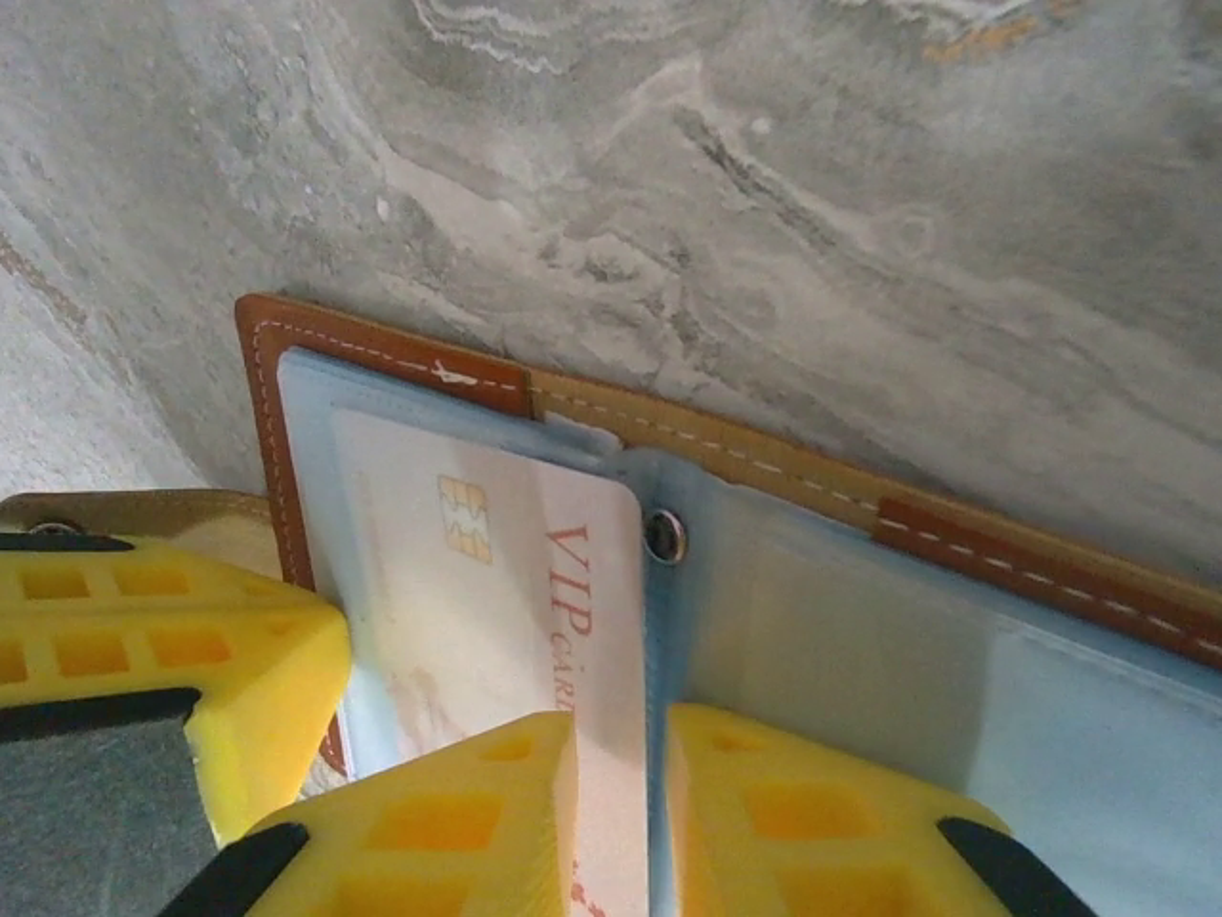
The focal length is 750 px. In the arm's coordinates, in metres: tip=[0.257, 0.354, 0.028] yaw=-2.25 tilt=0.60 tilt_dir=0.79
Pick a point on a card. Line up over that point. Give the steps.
Card: pixel (499, 616)
Where the gripper would land: (638, 723)
Gap right in the image ≈ -0.024 m
Gap up in the image ≈ 0.008 m
Image right, in the arm's axes = (cos(yaw), sin(yaw)) = (cos(-2.25), sin(-2.25)) = (-0.628, -0.778)
Image up, in the arm's axes = (-sin(yaw), cos(yaw)) = (0.778, -0.628)
Move = gap right × image right + gap up × image up = -0.024 × (-0.628, -0.778) + 0.008 × (0.778, -0.628) = (0.021, 0.014) m
Target = tip + move = (0.257, 0.354) + (0.021, 0.014) = (0.278, 0.368) m
Distance to move = √(0.021² + 0.014²) = 0.025 m
Lined up to begin with (within 0.02 m)? 0.025 ≥ 0.02, so no
